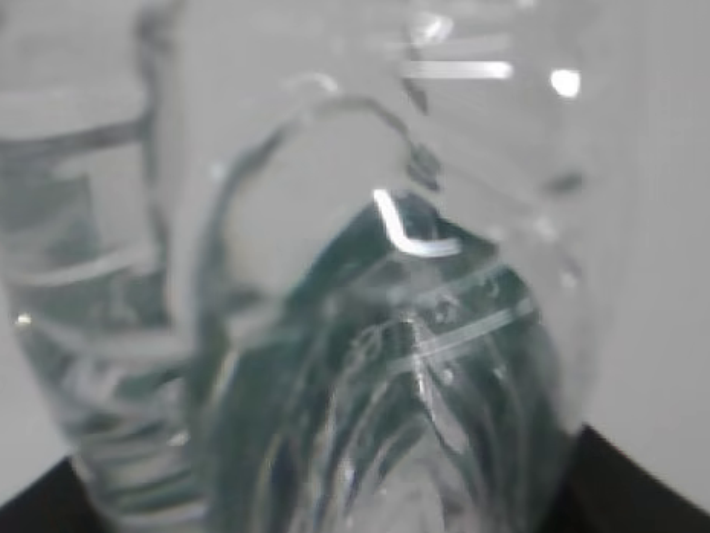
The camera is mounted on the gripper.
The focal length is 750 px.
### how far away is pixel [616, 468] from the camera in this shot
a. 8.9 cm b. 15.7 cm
a

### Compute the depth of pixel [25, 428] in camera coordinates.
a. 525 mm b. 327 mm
b

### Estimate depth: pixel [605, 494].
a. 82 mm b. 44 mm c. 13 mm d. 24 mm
a

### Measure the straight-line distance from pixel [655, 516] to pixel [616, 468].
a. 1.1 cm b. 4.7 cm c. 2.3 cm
a

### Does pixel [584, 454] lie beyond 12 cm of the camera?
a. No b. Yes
a

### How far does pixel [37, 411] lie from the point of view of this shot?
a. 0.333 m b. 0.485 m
a

